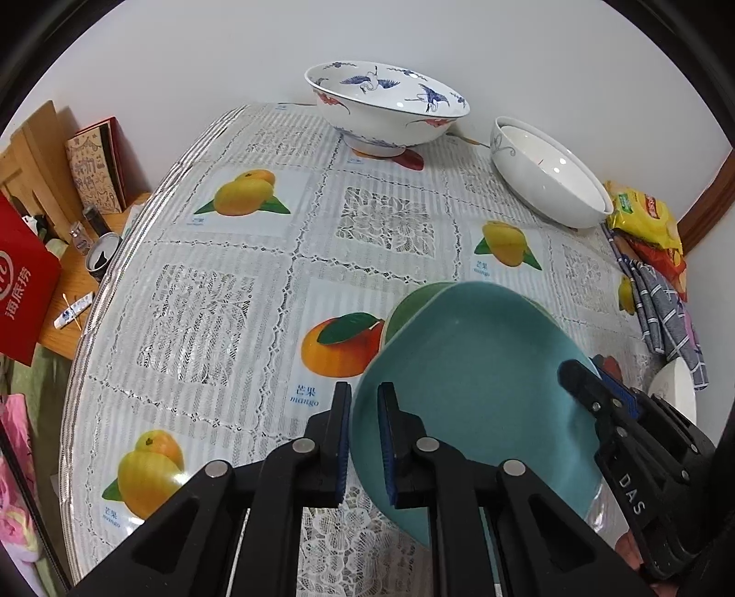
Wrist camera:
Question: Need to know the nearer one: the spot at (483, 353) or the spot at (252, 522).
Answer: the spot at (252, 522)

Question: How far is the spot at (139, 278) located from the spot at (180, 144), in millimetres?
Answer: 381 mm

Question: How far does the spot at (480, 337) sit from the spot at (500, 406), in millimetres?
Answer: 42 mm

